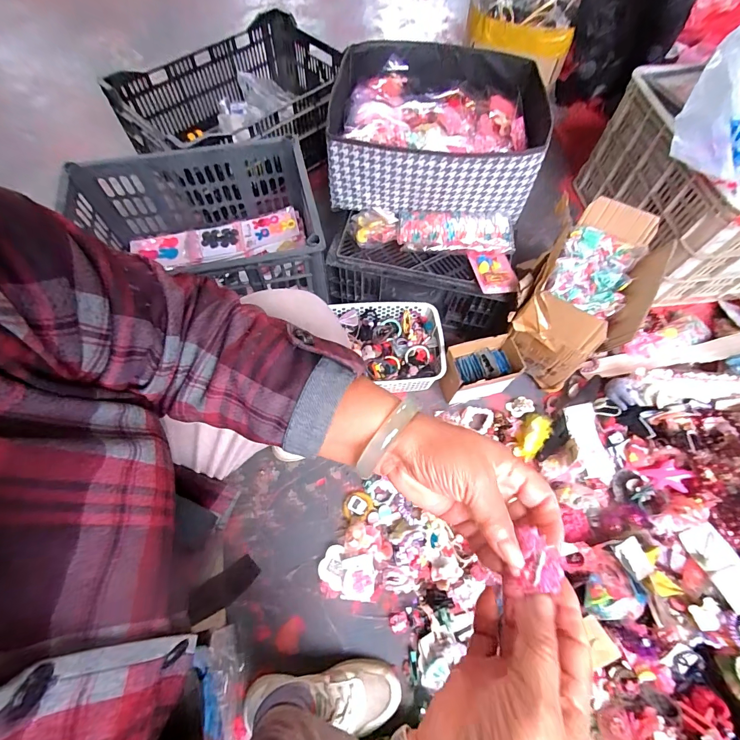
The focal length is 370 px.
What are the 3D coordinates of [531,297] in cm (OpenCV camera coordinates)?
(29.7, -13.3, 67.7)

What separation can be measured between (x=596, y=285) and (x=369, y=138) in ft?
1.715

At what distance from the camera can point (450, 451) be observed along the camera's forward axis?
0.251 metres

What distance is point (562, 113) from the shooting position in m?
1.333

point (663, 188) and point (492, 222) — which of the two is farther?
point (663, 188)

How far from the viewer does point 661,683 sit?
0.619 meters

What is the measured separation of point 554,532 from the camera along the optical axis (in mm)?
249

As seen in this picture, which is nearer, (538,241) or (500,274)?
(500,274)

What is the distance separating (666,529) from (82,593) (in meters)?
0.871

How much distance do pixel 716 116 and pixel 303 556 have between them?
1095 millimetres

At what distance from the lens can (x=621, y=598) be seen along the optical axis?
1.953 ft

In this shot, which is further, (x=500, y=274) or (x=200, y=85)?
(x=200, y=85)

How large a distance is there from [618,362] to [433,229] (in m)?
0.534

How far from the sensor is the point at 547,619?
210mm

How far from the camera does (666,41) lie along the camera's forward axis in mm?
1050

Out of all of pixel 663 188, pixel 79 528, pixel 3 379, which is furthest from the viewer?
pixel 663 188

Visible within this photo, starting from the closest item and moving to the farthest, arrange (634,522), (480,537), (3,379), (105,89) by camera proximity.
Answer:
(3,379), (480,537), (634,522), (105,89)

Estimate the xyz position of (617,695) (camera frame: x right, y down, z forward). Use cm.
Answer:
(41.7, 54.7, 61.9)

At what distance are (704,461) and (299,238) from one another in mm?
982

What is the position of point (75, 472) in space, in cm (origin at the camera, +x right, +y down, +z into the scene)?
(-15.3, 5.4, 19.2)

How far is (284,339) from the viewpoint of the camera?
11.31 inches

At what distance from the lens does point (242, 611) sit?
0.664m

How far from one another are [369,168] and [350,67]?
29.3 cm
